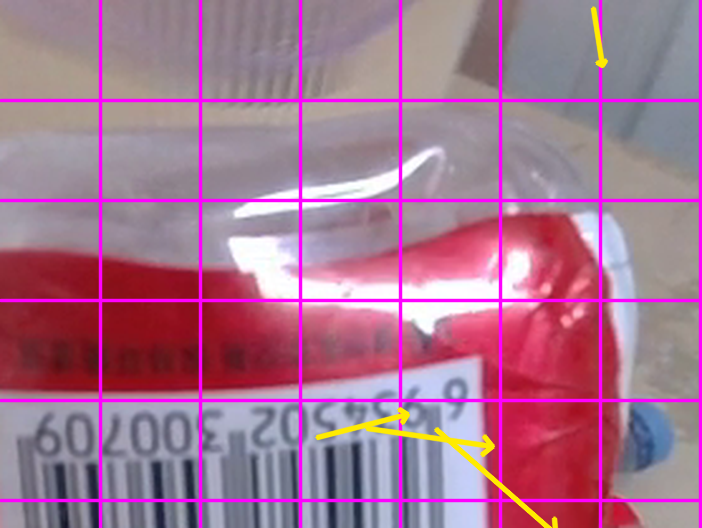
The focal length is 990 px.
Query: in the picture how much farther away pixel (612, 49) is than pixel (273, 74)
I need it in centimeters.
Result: about 42 cm
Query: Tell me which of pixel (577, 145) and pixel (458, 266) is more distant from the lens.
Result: pixel (577, 145)
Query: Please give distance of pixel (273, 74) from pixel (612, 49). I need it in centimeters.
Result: about 48 cm
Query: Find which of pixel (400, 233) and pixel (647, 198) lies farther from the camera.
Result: pixel (647, 198)
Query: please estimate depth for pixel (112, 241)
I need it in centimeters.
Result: about 5 cm
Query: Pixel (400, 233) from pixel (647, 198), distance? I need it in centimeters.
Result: about 63 cm
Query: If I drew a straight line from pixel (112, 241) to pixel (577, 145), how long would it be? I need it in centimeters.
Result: about 67 cm
